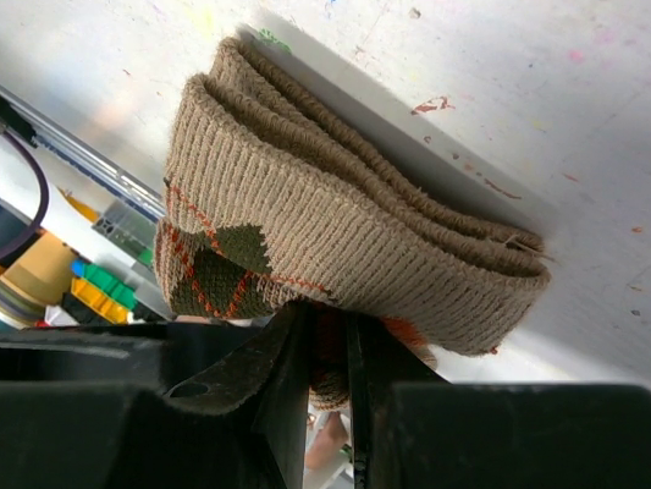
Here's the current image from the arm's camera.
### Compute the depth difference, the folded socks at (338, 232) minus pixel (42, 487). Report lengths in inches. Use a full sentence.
The folded socks at (338, 232) is farther from the camera than pixel (42, 487) by 2.2 in.

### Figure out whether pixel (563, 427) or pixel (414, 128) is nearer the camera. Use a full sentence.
When pixel (414, 128) and pixel (563, 427) are compared by distance to the camera, the closer is pixel (563, 427).

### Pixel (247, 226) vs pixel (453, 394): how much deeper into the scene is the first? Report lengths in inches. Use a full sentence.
Seen from the camera, pixel (247, 226) lies further off than pixel (453, 394) by about 2.5 in.

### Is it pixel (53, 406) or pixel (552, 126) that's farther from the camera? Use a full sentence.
Of pixel (53, 406) and pixel (552, 126), the more remote from the camera is pixel (552, 126).

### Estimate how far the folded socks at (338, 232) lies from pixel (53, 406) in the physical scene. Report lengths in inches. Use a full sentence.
The 3D distance between pixel (53, 406) and the folded socks at (338, 232) comes to 2.3 in.

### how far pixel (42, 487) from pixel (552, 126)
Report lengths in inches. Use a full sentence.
The segment joining pixel (42, 487) and pixel (552, 126) has a length of 2.5 in.

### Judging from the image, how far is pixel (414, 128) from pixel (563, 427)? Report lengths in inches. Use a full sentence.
The estimated distance from pixel (563, 427) to pixel (414, 128) is 2.3 in.

